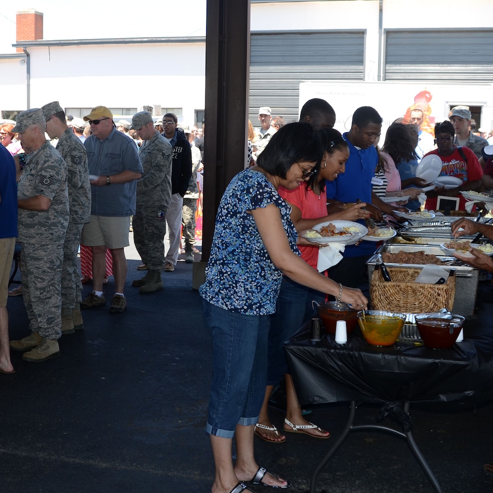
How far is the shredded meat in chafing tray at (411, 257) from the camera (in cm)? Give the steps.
Edge pixels: (381, 256), (438, 257)
True size: about 31.7 cm
Size in pixels = sqrt((438 - 381)^2 + (257 - 256)^2) = 57 px
Focal length: about 760 px
Distance from the camera = focal length * true size / size in pixels = 760 * 31.7 / 57 = 422.7 cm
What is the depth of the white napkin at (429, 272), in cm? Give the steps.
Edge pixels: (416, 277), (448, 278)
True size: about 16.1 cm
Size in pixels = sqrt((448 - 416)^2 + (278 - 277)^2) = 32 px
Distance from the camera = focal length * true size / size in pixels = 760 * 16.1 / 32 = 382.4 cm
